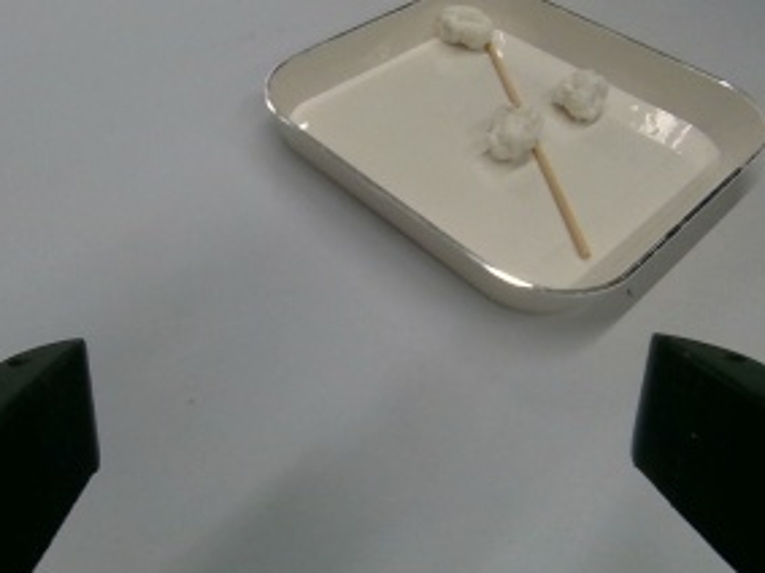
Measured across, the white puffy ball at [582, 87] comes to 19 millimeters.
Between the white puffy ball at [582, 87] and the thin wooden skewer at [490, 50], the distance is 54 millimeters.
